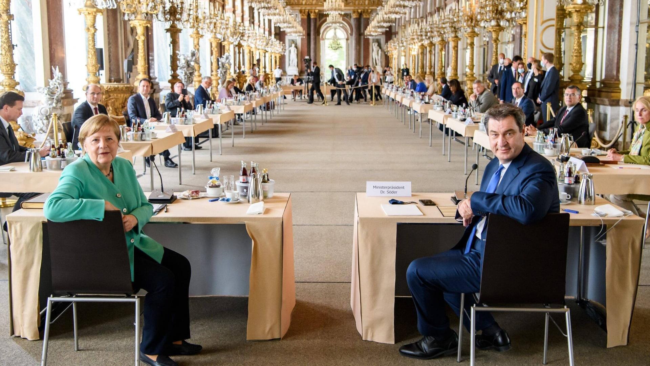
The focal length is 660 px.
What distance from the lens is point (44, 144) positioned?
18.5 feet

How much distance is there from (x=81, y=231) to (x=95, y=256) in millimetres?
125

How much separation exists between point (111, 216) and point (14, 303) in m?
0.99

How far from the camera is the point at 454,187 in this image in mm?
7582

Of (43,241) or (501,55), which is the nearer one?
(43,241)

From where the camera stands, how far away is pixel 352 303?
369 cm

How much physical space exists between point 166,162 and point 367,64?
3200 centimetres

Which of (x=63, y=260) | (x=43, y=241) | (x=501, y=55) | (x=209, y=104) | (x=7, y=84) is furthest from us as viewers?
(x=501, y=55)

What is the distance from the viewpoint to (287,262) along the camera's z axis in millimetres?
3457

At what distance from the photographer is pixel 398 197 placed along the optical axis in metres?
3.78

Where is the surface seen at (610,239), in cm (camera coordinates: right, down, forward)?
(139, 28, 320)

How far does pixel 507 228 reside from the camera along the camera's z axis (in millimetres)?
2686

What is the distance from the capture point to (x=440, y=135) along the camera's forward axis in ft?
44.5

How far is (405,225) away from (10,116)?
3.44m

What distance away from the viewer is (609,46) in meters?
10.4

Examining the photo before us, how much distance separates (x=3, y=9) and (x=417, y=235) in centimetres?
684

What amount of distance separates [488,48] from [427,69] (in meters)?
5.49

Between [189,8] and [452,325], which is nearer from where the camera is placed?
[452,325]

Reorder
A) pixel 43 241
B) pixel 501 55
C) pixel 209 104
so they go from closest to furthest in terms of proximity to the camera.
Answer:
pixel 43 241 < pixel 209 104 < pixel 501 55

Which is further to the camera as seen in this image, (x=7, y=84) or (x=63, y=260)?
(x=7, y=84)

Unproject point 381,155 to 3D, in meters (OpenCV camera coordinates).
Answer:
(0.90, -0.44, 10.51)

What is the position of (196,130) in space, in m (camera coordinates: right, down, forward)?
(-1.65, -0.67, 8.39)

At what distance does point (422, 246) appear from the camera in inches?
156
